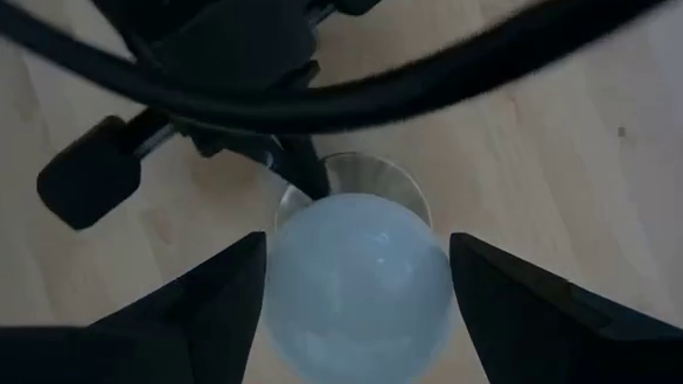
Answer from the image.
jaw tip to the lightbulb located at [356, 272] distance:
8 mm
